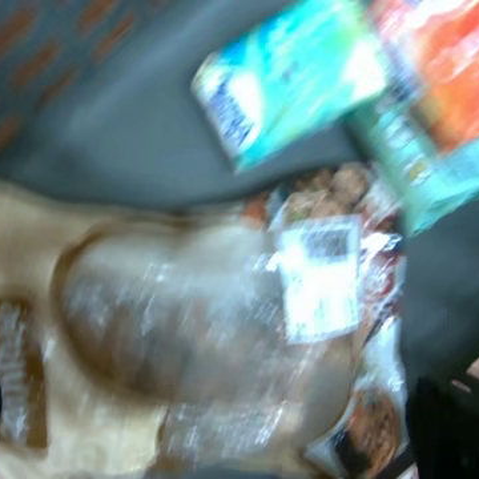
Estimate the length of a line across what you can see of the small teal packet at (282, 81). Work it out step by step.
Real size: about 7.8 cm
Edges: (211, 122), (372, 30)
Size in the image = sqrt((372 - 211)^2 + (122 - 30)^2) = 185 px
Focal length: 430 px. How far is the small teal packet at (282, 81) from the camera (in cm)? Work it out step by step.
Distance = focal length * real size / size in the image = 430 * 7.8 / 185 = 18.1 cm
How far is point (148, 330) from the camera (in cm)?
18.3
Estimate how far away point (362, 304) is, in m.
0.192
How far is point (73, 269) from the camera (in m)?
0.180
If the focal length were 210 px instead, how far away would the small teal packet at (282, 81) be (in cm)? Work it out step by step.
Distance = focal length * real size / size in the image = 210 * 7.8 / 185 = 8.9 cm
